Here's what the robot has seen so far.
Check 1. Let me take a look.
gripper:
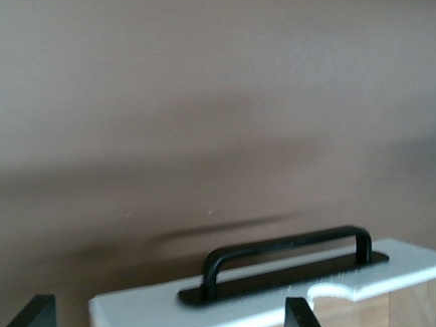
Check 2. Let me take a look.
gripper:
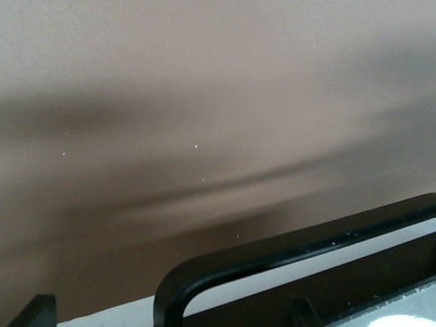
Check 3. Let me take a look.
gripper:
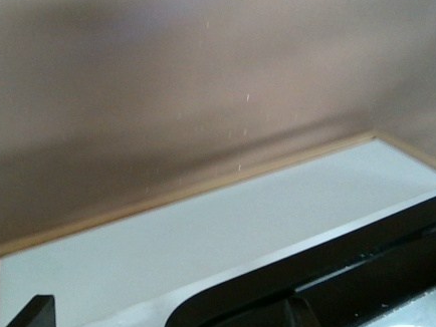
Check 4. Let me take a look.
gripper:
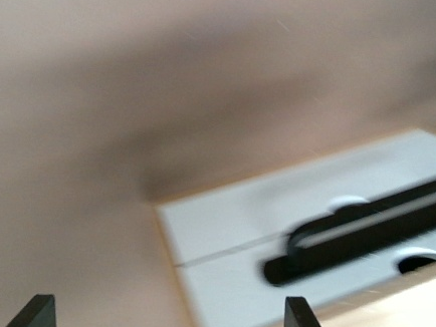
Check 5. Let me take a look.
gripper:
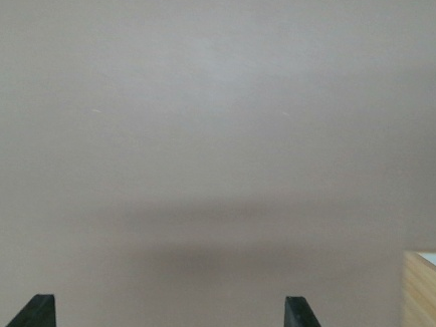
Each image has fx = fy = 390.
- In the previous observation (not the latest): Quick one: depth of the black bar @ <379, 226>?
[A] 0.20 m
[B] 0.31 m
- B
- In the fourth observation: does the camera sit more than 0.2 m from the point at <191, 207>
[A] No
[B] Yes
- B
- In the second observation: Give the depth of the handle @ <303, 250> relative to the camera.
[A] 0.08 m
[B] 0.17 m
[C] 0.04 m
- B
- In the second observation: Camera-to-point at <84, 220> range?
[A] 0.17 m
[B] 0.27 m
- B
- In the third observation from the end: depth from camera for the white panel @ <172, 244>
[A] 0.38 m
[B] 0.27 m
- B
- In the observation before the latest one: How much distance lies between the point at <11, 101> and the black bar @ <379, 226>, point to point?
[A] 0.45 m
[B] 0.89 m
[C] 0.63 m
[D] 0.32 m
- D
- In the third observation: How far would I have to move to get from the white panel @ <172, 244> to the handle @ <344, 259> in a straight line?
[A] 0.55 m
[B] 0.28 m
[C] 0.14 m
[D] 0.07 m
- C
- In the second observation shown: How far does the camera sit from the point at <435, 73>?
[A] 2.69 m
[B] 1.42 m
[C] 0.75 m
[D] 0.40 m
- D
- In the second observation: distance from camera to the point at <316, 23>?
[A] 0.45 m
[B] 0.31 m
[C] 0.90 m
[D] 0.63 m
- B
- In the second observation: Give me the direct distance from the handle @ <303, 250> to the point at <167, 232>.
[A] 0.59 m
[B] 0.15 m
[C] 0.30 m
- B
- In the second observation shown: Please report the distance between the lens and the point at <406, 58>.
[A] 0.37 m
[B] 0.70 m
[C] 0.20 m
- A
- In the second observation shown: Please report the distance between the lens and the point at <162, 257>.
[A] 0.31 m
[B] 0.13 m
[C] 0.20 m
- A
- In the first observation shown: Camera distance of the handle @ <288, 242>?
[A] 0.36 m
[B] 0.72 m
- A
